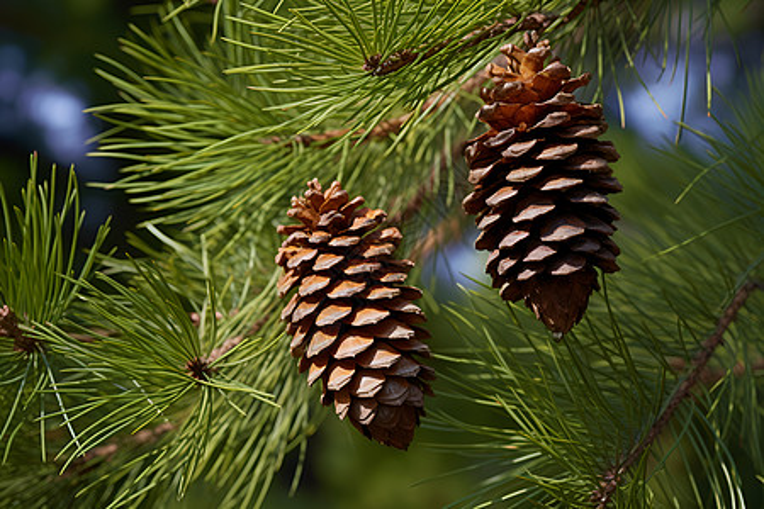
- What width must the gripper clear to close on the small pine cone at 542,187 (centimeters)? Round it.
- Looks like 5 cm.
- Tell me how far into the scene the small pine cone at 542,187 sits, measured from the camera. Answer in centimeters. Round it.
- Looks like 34 cm.
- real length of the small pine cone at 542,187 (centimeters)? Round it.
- Around 9 cm, longest side.
